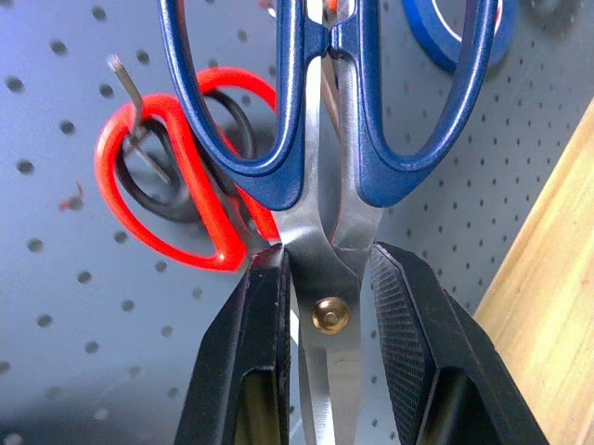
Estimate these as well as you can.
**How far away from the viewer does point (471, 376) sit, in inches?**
2.3

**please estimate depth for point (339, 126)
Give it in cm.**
8.8

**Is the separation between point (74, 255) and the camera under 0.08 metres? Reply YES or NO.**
NO.

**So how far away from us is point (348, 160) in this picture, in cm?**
8.8

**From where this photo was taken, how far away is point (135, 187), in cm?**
16.8

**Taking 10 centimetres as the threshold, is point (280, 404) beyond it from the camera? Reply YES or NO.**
NO.

